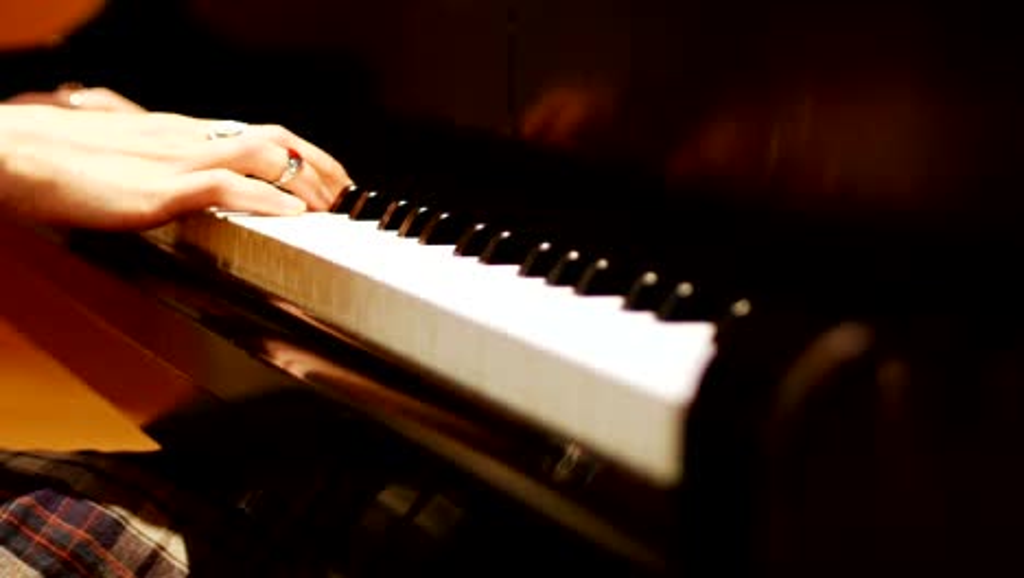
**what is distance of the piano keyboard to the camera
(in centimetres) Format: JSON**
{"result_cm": 88}

